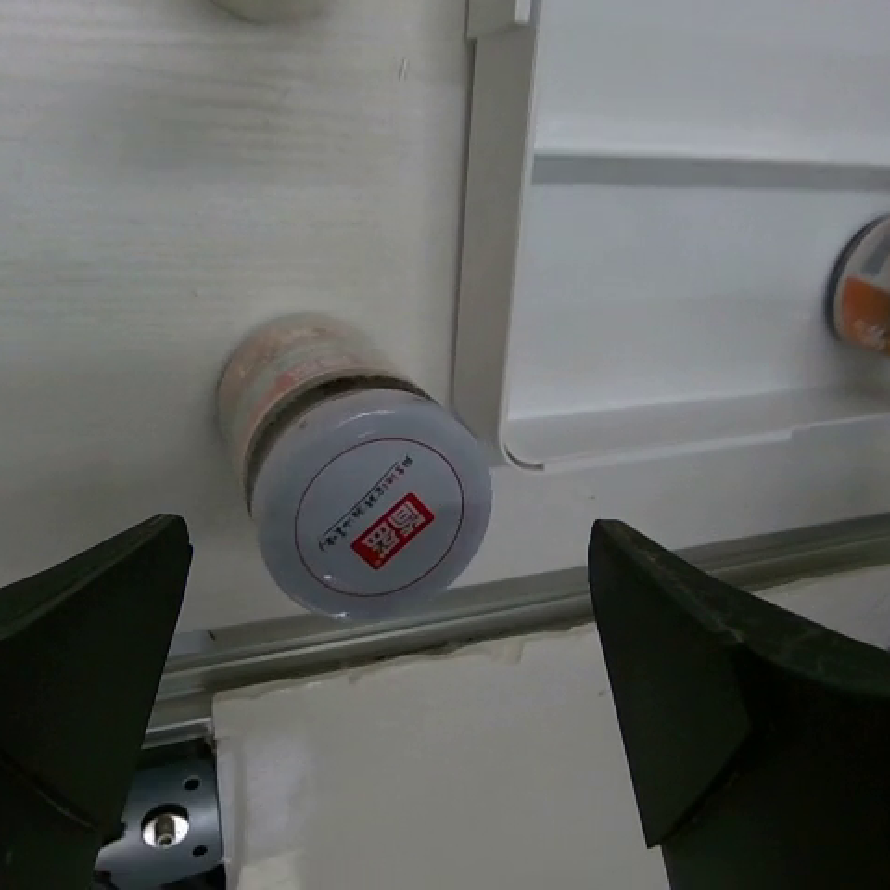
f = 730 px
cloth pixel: no cloth visible
sideways move to the short jar at (366, 495) (cm; positive means right): -0.6
